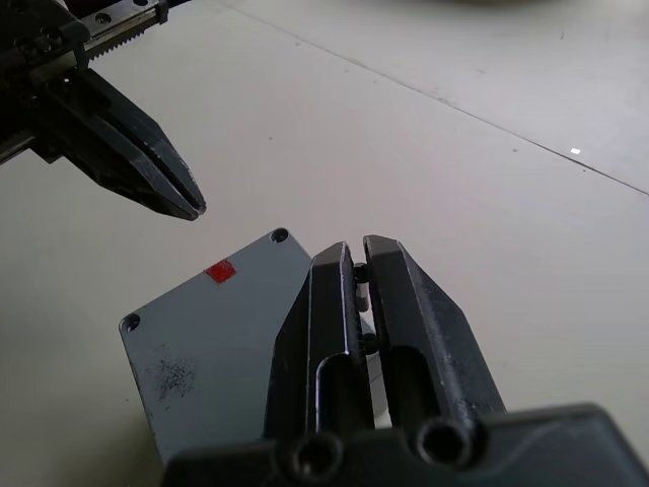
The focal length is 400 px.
What depth would a depth sensor at the camera report for the point at (375, 72) (centimetres)?
It's about 33.9 cm away.
Tell me: the point at (255, 22) or the point at (600, 33), which is nearer the camera?
the point at (600, 33)
Is the point at (499, 71) nearer to the point the photo was taken from than the point at (87, 122)? Write 1 for yes and 0 for no.
0
Please tell me the depth of the point at (630, 148) as seen from the camera. Report lengths in centimetres.
24.7 cm from the camera.
how far away is the point at (88, 37) from the camera in this shot
Report lengths in centimetres.
It's 14.4 cm away.
